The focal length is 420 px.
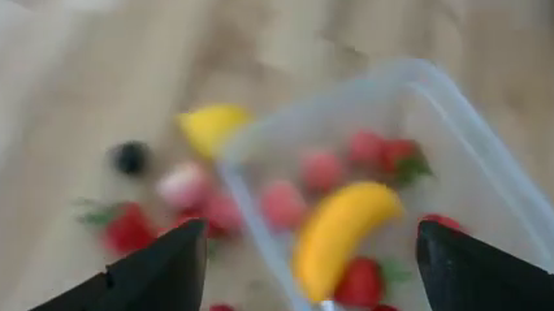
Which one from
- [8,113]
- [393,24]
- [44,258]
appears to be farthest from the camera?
[393,24]

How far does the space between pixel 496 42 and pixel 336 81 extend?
0.17 meters

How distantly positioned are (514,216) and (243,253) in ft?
0.70

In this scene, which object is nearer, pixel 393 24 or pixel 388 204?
pixel 388 204

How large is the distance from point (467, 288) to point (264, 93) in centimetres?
27.6

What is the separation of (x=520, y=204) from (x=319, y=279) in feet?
0.61

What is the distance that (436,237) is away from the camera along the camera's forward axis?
0.10m

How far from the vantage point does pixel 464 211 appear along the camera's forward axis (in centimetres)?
32.2

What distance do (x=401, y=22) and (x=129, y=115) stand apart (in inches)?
10.25

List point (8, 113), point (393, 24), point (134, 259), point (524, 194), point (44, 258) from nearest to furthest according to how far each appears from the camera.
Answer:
1. point (134, 259)
2. point (44, 258)
3. point (8, 113)
4. point (524, 194)
5. point (393, 24)

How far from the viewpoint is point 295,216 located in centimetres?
27.3

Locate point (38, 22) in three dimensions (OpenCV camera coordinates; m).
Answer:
(-0.196, -0.109, 0.344)

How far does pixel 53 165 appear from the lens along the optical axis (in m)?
0.29

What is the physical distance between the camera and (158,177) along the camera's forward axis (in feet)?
0.98

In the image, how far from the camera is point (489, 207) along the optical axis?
1.071 ft

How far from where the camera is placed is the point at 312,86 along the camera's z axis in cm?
35.3

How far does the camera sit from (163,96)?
1.080 feet

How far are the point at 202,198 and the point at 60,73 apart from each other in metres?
0.16

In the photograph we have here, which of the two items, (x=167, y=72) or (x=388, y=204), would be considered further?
(x=167, y=72)

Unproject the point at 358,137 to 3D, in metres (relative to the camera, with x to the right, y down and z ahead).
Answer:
(0.060, -0.013, 0.314)

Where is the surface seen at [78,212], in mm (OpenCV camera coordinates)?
(-134, 39, 283)

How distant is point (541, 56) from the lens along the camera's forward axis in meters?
0.40

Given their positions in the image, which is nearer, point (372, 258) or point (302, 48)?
point (372, 258)
